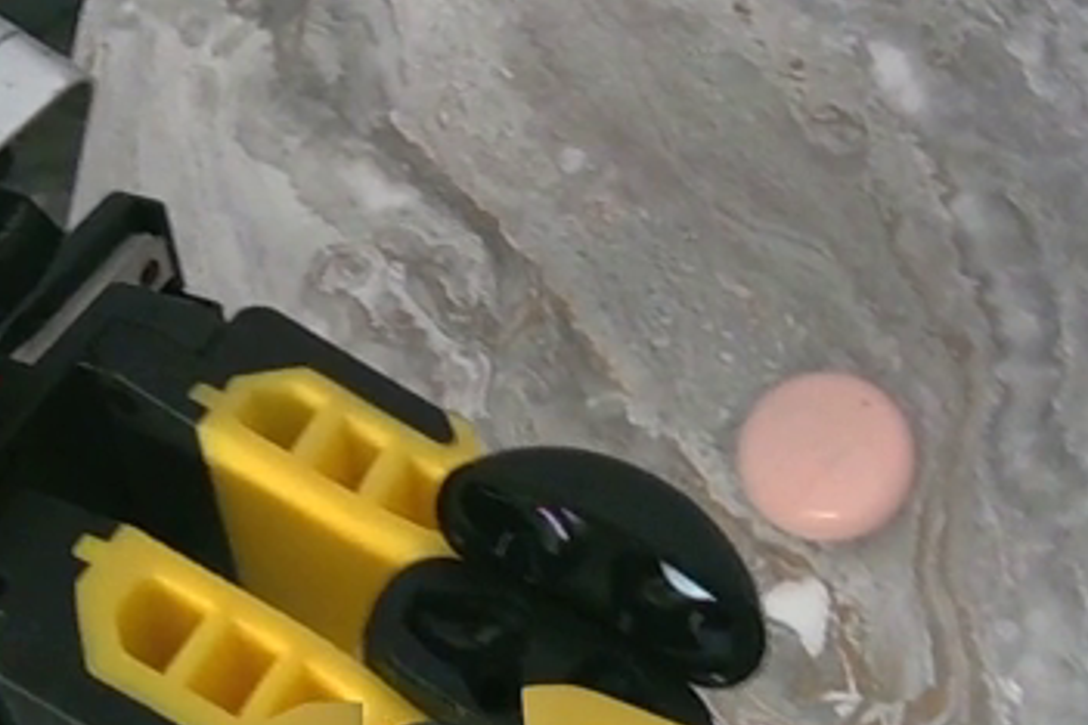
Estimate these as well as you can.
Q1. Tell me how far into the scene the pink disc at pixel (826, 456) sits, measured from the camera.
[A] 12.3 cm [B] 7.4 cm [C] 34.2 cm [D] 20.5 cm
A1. C

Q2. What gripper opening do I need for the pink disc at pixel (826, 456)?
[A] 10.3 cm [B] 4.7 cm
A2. B

